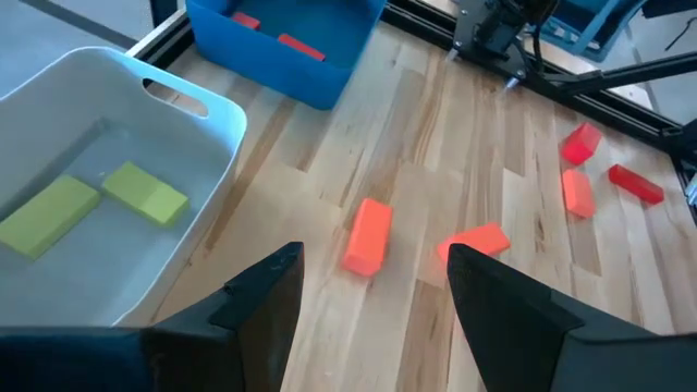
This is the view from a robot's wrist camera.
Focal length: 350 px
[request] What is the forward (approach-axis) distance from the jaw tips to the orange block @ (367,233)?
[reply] ~18.3 cm
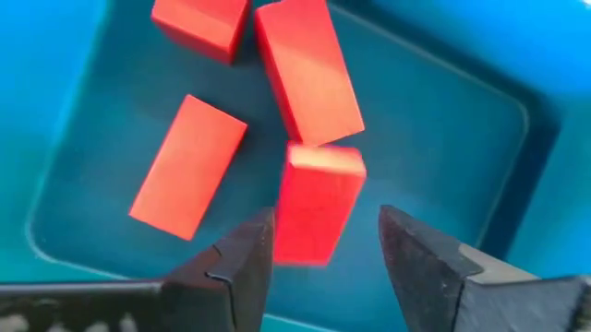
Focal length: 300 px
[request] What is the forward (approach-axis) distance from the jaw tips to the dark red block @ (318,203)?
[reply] ~1.1 cm
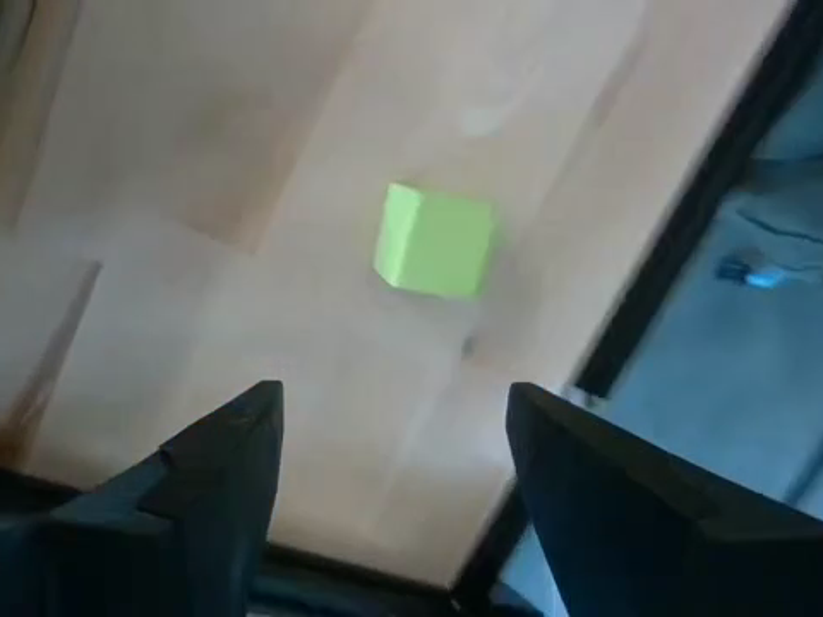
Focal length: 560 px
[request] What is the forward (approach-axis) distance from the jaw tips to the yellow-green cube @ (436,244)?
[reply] ~7.1 cm
